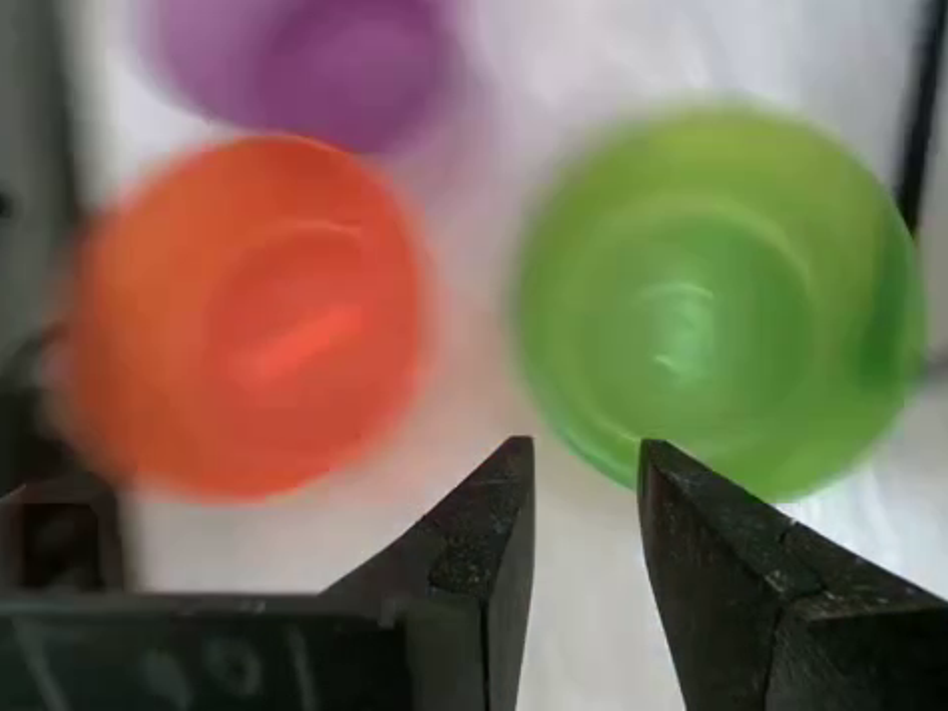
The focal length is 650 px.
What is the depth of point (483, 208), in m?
0.260
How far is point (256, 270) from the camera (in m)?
0.253
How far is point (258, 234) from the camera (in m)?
0.254
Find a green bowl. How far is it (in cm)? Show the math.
Position in the image: (723, 300)
Edges: (519, 278), (922, 321)
Apparent span = √((922 − 519)² + (321 − 278)²) = 405 px
Real span ≈ 14.1 cm
Depth = focal length × real span / apparent span = 650 × 14.1 / 405 = 22.6 cm
